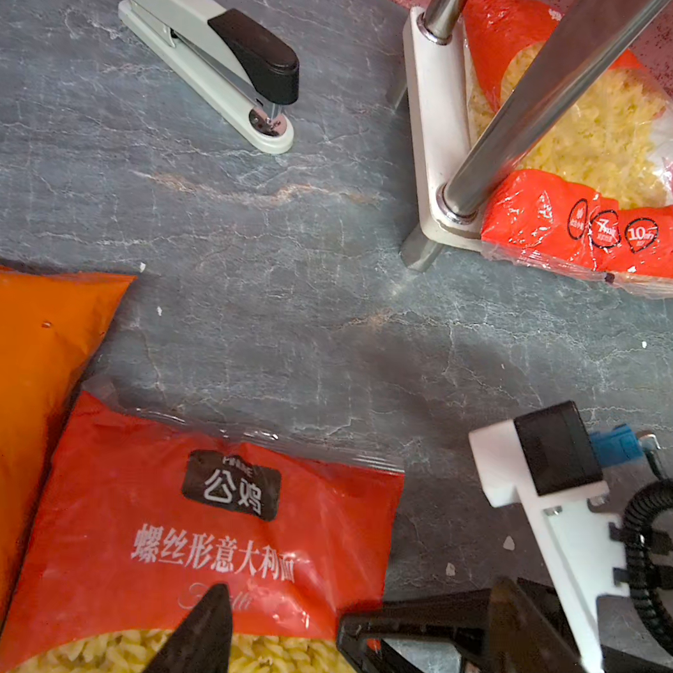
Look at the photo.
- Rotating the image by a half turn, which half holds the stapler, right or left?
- right
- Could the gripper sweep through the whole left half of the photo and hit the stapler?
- yes
